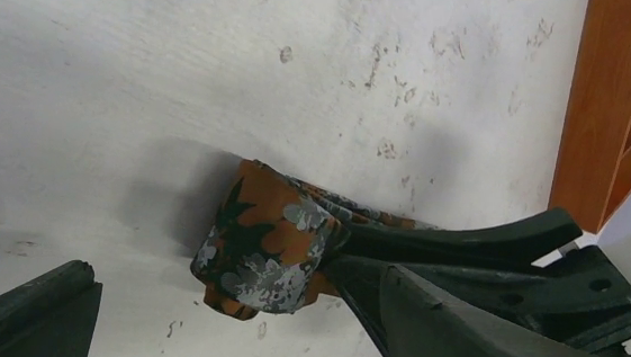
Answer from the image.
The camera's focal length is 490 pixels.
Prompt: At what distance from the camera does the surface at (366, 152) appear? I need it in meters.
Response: approximately 0.274 meters

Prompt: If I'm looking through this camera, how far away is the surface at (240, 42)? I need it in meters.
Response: approximately 0.190 meters

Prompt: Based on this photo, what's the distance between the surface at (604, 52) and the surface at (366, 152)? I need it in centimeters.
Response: approximately 27.0 centimeters

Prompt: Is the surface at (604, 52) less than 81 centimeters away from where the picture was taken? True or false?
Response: true

